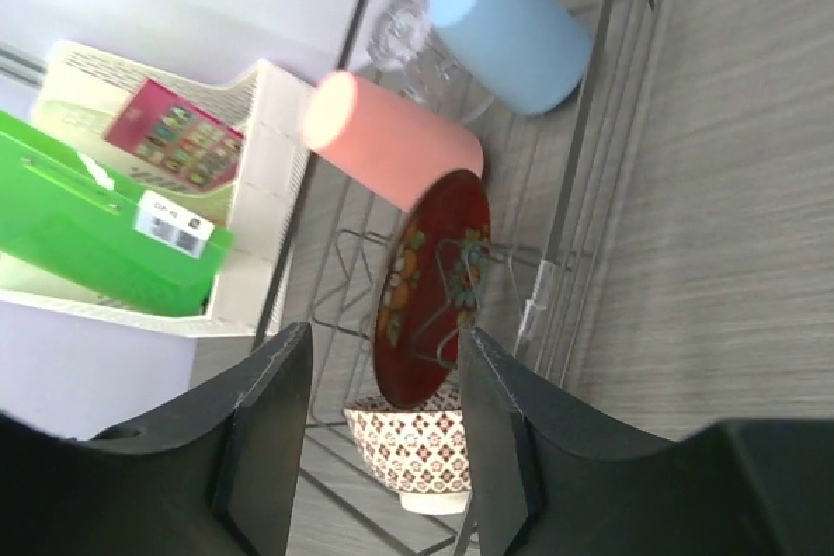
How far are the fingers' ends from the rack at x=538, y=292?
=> From the fingertips, the distance to the rack at x=538, y=292 comes to 13.8 centimeters.
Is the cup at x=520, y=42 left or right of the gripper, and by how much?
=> The off-center distance of the cup at x=520, y=42 from the gripper centerline is 8.6 centimeters right.
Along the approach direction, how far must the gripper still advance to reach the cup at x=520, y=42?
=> To be level with the cup at x=520, y=42, the gripper must still advance 26.9 centimeters.
